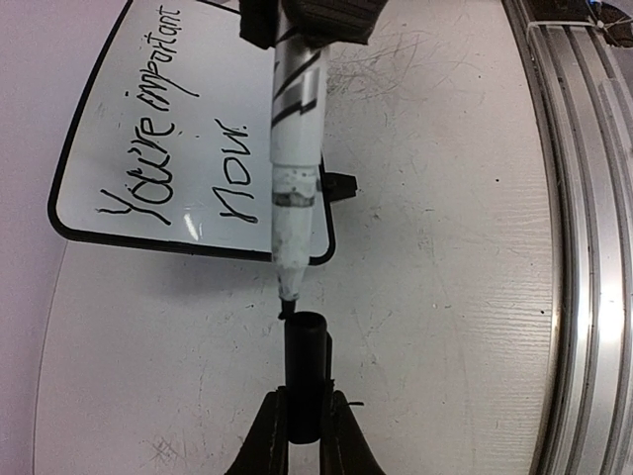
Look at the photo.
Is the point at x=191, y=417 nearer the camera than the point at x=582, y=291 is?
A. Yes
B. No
B.
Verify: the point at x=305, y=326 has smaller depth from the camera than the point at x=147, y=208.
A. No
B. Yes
B.
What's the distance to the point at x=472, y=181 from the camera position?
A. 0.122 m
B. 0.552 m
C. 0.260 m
C.
